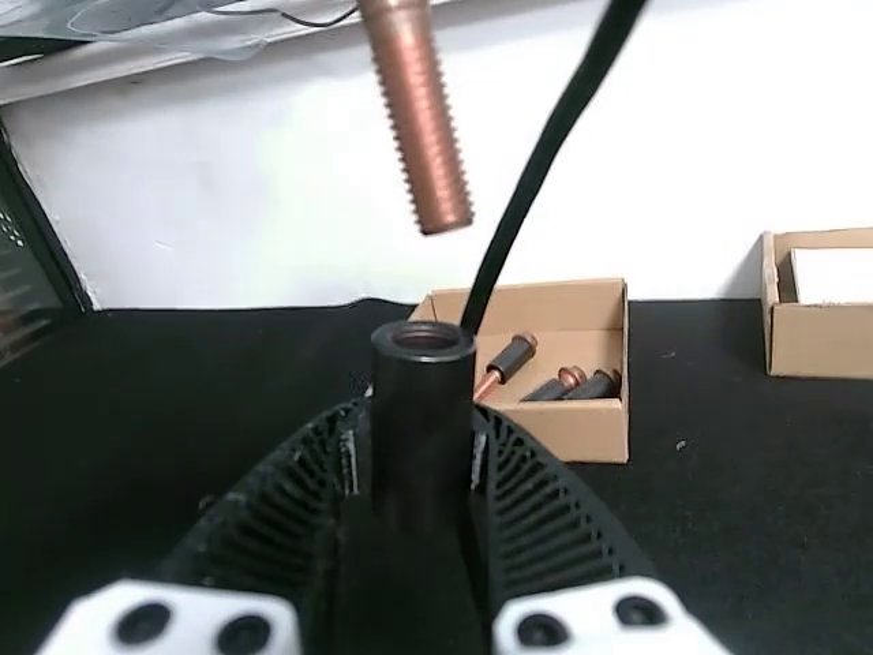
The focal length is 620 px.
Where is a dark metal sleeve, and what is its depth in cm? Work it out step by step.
Position in the image: (423, 358)
Edge pixels: (423, 322), (423, 532)
Size in pixels = 532 − 322 = 210 px
Real size ≈ 3.9 cm
Distance = focal length × real size / size in pixels = 620 × 3.9 / 210 = 11.5 cm
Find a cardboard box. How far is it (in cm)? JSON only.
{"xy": [577, 319], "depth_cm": 46.7}
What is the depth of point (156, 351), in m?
0.632
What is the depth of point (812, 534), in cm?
27.7
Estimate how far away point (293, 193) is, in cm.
55.4
